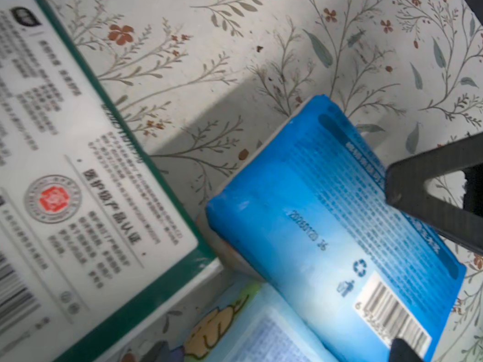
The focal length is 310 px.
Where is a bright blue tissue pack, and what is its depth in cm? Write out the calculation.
Location: (362, 267)
Edge pixels: (259, 152), (438, 338)
Size in the image = √((438 - 259)² + (338 - 152)²) = 258 px
Actual size ≈ 12.5 cm
Distance from the camera = focal length × actual size / size in the image = 310 × 12.5 / 258 = 15.0 cm
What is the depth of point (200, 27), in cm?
21.3
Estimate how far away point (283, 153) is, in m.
0.14
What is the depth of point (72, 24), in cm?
18.1
